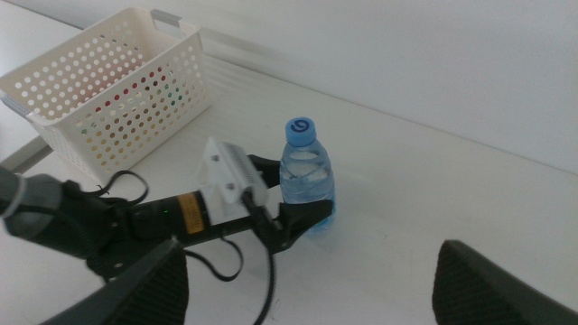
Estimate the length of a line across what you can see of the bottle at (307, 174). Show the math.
True span ≈ 5.9 cm
Opposite edges: (280, 180), (331, 170)
Span in pixels = √((331 - 280)² + (180 - 170)²) = 52 px
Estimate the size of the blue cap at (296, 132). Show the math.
True span ≈ 3.0 cm
Opposite edges: (285, 134), (315, 129)
Span in pixels = √((315 - 285)² + (134 - 129)²) = 30 px
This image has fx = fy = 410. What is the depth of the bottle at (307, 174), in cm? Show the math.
Distance from the camera = focal length × true span / span in pixels = 410 × 5.9 / 52 = 46.5 cm
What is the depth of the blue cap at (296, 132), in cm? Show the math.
Distance from the camera = focal length × true span / span in pixels = 410 × 3.0 / 30 = 41.0 cm
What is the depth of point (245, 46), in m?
0.778
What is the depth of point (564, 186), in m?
0.547
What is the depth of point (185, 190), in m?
0.604
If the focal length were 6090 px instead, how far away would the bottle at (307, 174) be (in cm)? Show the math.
Distance from the camera = focal length × true span / span in pixels = 6090 × 5.9 / 52 = 691.0 cm
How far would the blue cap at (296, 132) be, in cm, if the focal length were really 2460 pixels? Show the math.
Distance from the camera = focal length × true span / span in pixels = 2460 × 3.0 / 30 = 246.0 cm
